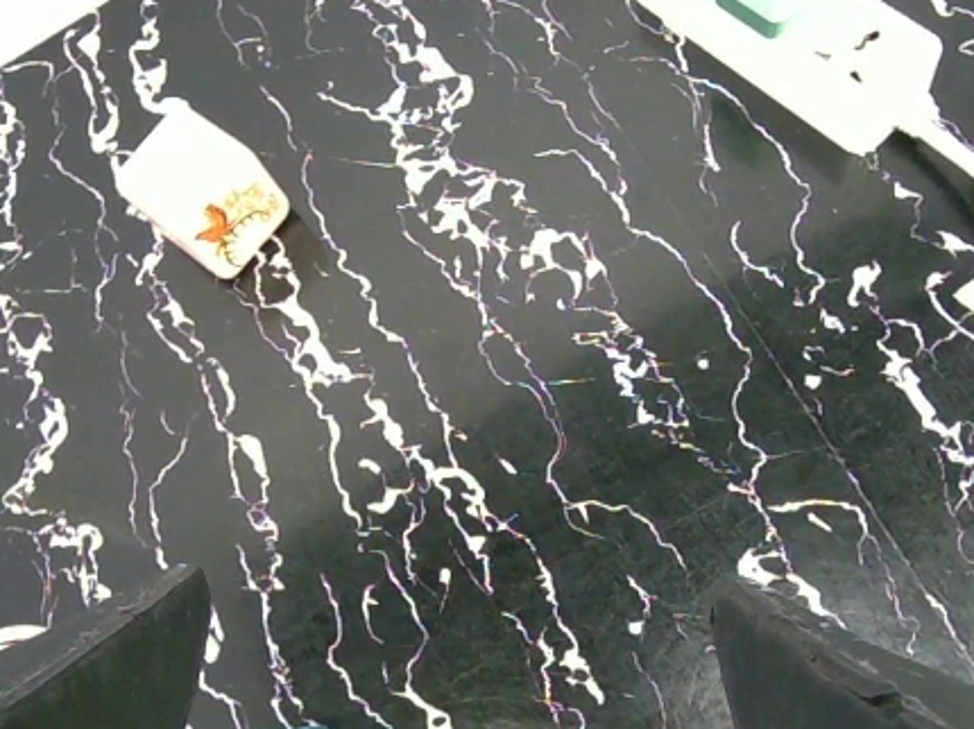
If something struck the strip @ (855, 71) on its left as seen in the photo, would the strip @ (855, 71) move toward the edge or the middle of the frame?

The edge

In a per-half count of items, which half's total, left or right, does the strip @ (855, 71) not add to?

Left

